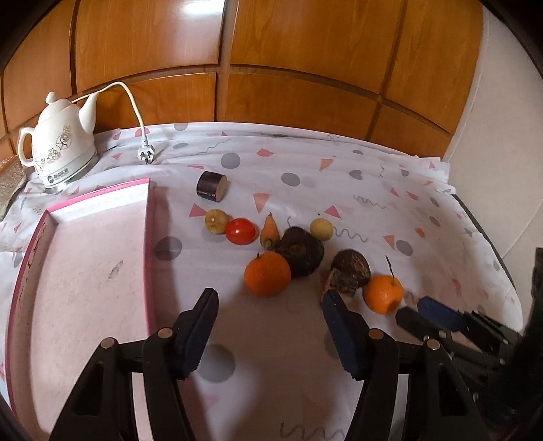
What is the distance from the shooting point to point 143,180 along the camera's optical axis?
21.7cm

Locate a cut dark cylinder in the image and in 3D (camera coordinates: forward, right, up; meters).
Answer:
(210, 185), at (0.236, -0.069, 0.061)

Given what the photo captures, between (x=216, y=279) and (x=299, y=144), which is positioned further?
(x=299, y=144)

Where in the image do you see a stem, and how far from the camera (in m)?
(390,268), 0.226 m

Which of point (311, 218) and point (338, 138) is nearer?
point (311, 218)

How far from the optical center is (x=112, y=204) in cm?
21.5

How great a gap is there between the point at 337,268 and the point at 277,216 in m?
0.100

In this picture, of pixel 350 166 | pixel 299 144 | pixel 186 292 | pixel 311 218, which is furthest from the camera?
pixel 299 144

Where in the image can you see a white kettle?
[60,149]

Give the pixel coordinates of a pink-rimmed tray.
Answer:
(149, 237)

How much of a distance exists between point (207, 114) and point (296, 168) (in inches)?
9.46

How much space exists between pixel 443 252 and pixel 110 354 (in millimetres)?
413

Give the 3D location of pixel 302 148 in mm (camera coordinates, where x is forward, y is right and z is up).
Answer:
(392, 68, 179)

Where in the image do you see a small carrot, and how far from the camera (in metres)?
[268, 231], 0.213 metres

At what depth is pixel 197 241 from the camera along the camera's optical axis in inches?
8.15

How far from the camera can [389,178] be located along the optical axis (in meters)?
0.373

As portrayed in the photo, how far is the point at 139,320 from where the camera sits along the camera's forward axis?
0.450 ft

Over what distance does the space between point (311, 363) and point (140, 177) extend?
31.5cm

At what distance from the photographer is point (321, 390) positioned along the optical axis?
0.125 m

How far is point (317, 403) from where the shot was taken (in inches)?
4.61

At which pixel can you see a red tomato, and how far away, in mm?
(240, 231), 205 mm

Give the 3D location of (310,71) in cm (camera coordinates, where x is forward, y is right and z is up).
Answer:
(33.6, 8.8, 35.4)

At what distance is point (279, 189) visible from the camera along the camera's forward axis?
29.6 cm
